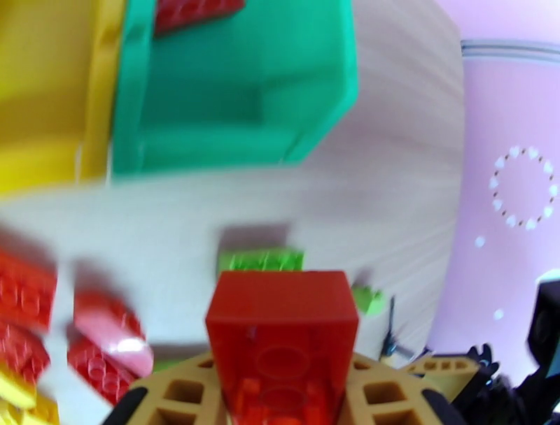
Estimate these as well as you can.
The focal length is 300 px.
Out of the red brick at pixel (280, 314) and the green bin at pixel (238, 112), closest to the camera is the red brick.
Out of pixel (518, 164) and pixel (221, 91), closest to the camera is pixel (221, 91).
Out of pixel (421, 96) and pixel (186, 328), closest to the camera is pixel (186, 328).
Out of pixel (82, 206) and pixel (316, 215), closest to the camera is pixel (82, 206).
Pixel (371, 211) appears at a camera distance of 30.4 cm.
